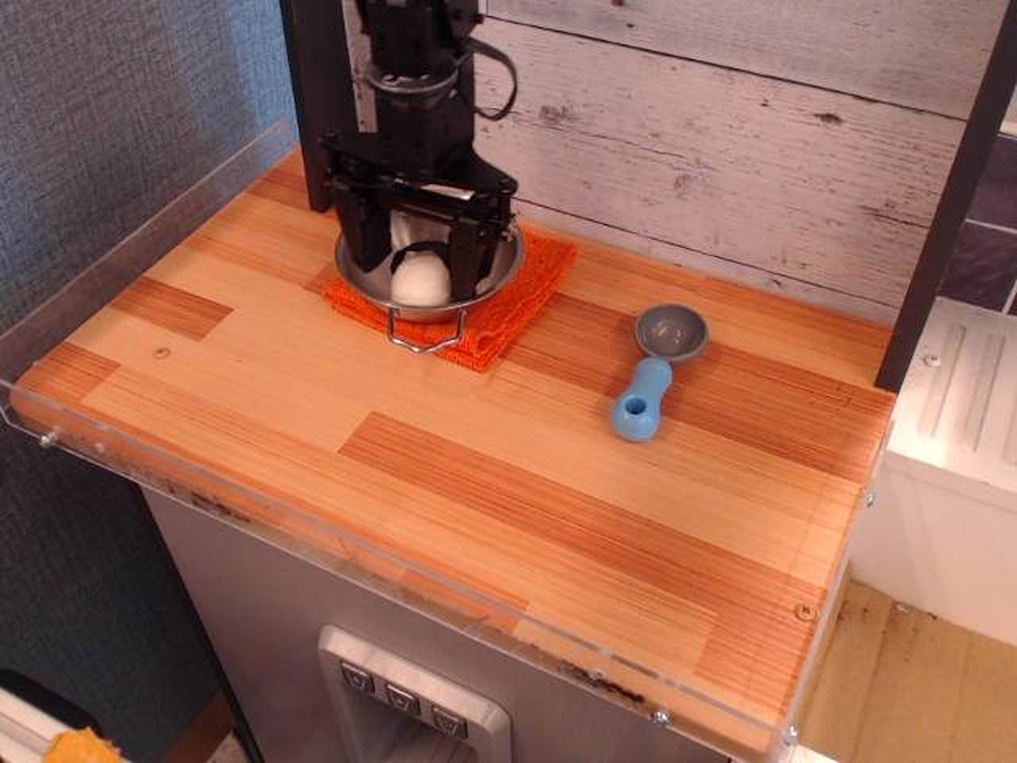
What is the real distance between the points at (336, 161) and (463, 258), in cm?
8.0
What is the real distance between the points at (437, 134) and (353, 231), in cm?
7.4
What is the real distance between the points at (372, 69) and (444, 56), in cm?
3.2
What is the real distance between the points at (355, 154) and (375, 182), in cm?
2.0
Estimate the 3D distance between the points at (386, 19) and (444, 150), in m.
0.066
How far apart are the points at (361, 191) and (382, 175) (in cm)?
2.0
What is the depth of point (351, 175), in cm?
46.6
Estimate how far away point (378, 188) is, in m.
0.466
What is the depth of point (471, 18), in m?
0.414
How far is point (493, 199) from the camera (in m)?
0.449
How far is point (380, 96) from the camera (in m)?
0.412
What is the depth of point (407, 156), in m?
0.438
